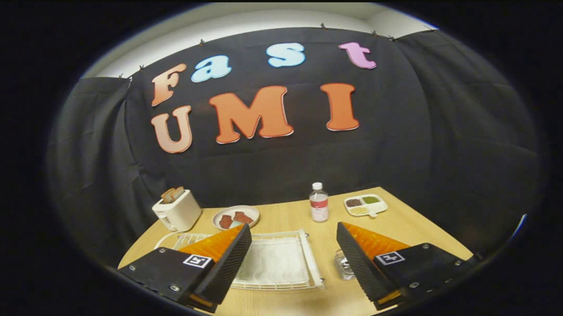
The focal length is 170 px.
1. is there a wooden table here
Yes
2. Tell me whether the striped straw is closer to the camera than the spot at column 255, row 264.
Not in frame
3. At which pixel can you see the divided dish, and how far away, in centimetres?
column 365, row 204, 58.0 centimeters
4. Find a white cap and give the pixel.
column 318, row 186
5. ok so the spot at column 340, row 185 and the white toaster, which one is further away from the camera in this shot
The spot at column 340, row 185
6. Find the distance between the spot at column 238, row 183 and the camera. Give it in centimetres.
Roughly 77.7 centimeters
